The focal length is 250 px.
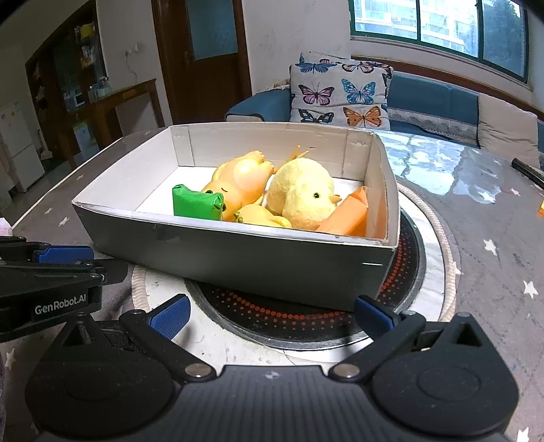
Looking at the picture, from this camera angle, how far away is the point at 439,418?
0.03 m

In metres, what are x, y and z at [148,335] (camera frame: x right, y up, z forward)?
(-0.040, -0.033, 0.071)

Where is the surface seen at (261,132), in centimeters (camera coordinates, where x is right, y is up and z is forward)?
(-1.2, 12.5, 29.0)

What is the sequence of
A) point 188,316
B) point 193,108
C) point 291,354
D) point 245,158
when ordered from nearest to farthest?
1. point 188,316
2. point 291,354
3. point 245,158
4. point 193,108

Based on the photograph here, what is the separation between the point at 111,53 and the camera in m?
1.70

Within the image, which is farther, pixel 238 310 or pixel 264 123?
pixel 264 123

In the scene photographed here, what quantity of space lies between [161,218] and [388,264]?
14.4cm

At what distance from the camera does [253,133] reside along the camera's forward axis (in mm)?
293

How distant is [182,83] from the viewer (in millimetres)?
1966

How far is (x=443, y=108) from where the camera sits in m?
1.27

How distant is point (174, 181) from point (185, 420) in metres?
0.33

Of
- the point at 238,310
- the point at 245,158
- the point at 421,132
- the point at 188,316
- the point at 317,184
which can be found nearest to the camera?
the point at 188,316

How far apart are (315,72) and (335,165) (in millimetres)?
1338

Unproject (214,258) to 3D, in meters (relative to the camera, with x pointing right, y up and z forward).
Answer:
(-0.038, -0.016, 0.167)

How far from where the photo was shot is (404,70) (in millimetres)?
1500

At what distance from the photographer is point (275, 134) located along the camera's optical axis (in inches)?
11.30

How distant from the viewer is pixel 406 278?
18.8 cm

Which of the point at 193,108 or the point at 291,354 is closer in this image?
the point at 291,354

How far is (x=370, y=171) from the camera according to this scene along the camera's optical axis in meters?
0.26

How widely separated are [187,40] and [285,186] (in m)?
2.49

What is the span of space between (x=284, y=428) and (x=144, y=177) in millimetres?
318

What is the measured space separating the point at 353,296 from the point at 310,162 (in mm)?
124

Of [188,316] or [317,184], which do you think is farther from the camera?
[317,184]
